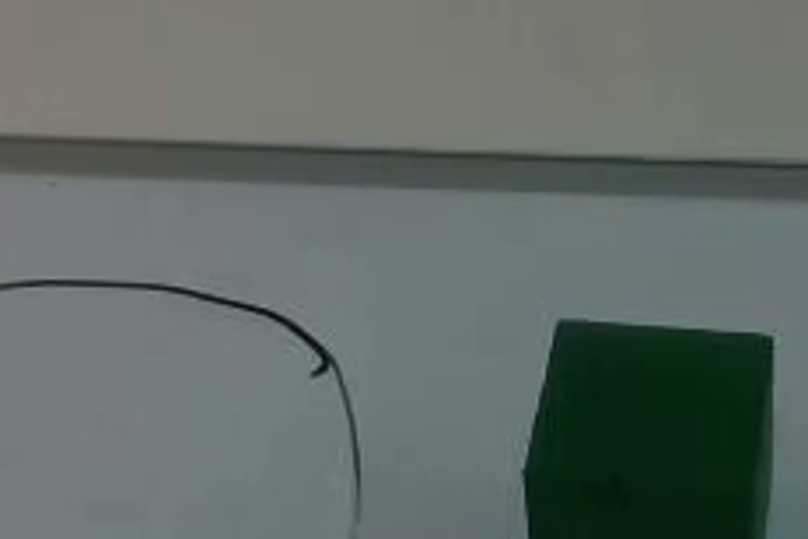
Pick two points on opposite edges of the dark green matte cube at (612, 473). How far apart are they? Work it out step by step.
True span ≈ 5.1 cm
Edge pixels: (526, 467), (766, 484)
Span in the image = √((766 − 526)² + (484 − 467)²) = 241 px
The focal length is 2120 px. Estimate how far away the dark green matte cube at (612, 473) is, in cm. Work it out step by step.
Depth = focal length × true span / span in the image = 2120 × 5.1 / 241 = 44.9 cm
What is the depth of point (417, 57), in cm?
64.2
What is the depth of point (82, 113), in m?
0.63
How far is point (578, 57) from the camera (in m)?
0.64
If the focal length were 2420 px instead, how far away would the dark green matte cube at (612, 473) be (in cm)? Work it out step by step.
Depth = focal length × true span / span in the image = 2420 × 5.1 / 241 = 51.2 cm
